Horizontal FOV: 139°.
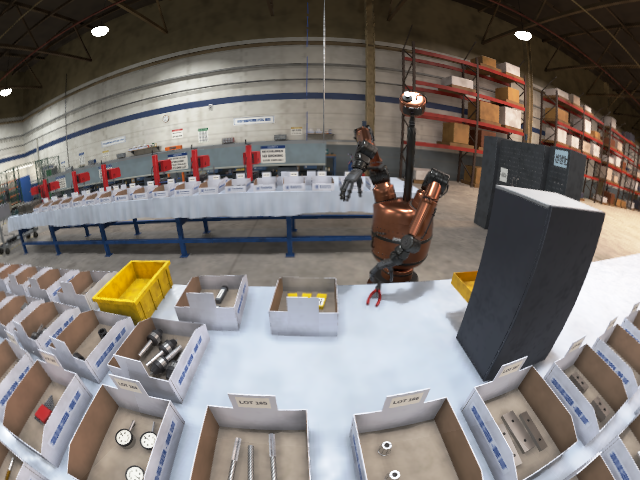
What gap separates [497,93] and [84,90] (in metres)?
18.658

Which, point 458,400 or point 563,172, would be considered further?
point 563,172

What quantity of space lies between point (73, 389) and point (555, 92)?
1574.6 centimetres

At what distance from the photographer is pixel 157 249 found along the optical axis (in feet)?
11.270

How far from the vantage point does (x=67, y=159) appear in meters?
8.483

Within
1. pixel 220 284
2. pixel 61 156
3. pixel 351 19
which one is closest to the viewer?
pixel 220 284

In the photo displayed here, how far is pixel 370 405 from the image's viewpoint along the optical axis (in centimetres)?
65.5

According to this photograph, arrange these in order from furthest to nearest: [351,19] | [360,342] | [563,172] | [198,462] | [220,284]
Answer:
[351,19] → [563,172] → [220,284] → [360,342] → [198,462]

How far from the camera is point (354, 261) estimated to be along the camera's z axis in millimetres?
3176

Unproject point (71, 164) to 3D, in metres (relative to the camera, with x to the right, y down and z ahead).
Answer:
(-12.435, -3.778, 8.614)

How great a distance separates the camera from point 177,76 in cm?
791.2

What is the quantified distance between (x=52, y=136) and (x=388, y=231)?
54.615 ft

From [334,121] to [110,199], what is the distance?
26.645ft

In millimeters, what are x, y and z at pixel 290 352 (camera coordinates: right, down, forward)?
(-104, 396, 866)

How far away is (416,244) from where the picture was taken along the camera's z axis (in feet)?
3.349

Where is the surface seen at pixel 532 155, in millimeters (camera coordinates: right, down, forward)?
(3253, -1293, 2967)

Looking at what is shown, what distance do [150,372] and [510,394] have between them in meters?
1.190

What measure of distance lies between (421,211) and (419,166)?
32.649 feet

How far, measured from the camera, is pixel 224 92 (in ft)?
27.505

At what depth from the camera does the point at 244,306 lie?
1109 mm

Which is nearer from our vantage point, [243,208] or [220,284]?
[220,284]

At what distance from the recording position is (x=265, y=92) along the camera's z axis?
27.938ft

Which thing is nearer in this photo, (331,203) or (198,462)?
(198,462)
